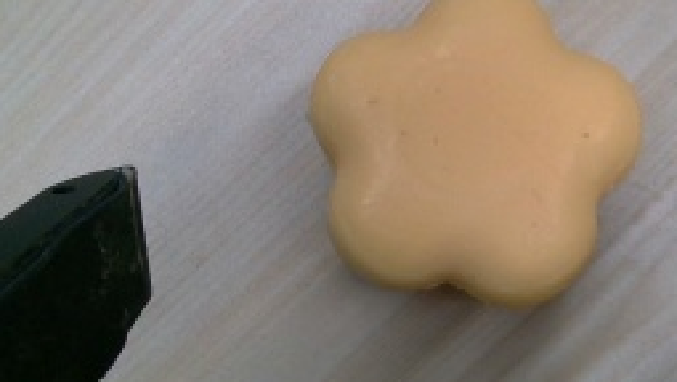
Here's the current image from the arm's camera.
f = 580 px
Does the camera see the point at (11, 285) at a greater distance than the point at (303, 253)?
A. Yes
B. No

B

Estimate the distance that separates the point at (627, 216) and the point at (303, 253).
A. 3.0 in
B. 1.5 in

A

Estimate the camera's range to the point at (49, 128).
A. 0.9 in
B. 5.9 in
C. 3.1 in
D. 1.7 in

B

